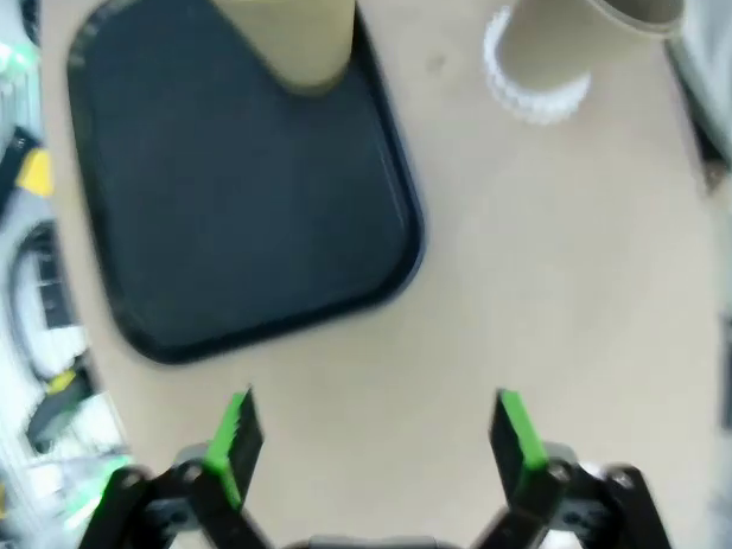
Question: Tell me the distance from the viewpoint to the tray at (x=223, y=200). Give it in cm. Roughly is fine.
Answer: 32 cm

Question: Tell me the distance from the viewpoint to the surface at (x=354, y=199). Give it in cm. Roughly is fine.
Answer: 31 cm

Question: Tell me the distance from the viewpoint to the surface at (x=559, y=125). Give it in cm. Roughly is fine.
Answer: 31 cm

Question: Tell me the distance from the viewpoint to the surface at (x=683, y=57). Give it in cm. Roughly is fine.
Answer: 31 cm

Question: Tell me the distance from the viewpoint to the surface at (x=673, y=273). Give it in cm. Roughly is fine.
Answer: 32 cm

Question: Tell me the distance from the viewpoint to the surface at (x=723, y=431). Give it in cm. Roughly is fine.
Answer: 34 cm

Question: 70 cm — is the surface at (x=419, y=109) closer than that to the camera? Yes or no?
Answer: yes

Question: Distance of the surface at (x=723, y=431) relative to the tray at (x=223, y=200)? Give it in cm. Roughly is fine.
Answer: 56 cm

